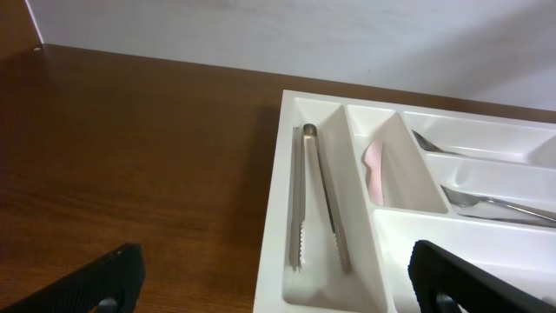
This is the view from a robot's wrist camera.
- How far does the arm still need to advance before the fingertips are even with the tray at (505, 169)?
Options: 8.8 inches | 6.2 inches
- 8.8 inches
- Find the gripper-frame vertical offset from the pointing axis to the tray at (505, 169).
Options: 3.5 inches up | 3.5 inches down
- 3.5 inches down
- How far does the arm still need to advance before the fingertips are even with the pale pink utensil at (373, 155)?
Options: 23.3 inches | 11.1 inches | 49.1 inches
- 11.1 inches
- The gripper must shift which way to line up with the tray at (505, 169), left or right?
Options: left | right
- right
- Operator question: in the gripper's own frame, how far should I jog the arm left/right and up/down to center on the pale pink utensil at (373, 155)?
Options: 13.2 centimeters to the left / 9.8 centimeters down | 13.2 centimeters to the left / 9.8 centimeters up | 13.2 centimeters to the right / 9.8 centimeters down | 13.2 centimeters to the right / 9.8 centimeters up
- 13.2 centimeters to the right / 9.8 centimeters down
